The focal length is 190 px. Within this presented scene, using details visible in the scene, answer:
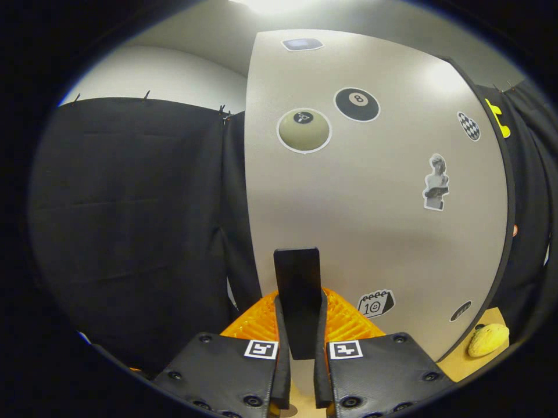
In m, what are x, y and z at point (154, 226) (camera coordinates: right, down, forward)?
(-0.704, 0.101, 0.871)

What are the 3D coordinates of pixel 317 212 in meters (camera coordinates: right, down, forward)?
(0.029, 0.003, 0.137)

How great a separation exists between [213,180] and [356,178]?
118.9 centimetres

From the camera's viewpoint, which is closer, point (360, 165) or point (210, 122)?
point (360, 165)

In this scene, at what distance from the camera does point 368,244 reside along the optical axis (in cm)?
13.2

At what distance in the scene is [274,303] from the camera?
0.108 m

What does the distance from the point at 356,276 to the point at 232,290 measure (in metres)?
1.255

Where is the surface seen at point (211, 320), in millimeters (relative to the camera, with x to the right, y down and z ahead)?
(-490, 849, 991)

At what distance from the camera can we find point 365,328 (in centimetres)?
7.2

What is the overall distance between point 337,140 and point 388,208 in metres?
0.074

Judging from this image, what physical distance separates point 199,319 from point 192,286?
0.277 meters

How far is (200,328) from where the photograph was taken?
0.915 meters

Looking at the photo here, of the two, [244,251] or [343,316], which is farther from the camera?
[244,251]

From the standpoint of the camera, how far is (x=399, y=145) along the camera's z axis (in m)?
0.121

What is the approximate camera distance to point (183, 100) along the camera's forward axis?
1.200 m

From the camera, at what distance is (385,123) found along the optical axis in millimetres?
122

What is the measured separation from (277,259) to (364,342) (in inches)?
2.98

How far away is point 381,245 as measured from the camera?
0.130 m

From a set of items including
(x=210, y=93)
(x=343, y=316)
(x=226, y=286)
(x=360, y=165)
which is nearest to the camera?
(x=343, y=316)

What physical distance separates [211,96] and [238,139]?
903 mm

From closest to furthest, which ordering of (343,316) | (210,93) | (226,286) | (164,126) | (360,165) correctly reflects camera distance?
(343,316)
(360,165)
(164,126)
(226,286)
(210,93)

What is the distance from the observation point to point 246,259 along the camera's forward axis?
1095mm

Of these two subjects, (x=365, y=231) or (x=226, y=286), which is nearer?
(x=365, y=231)
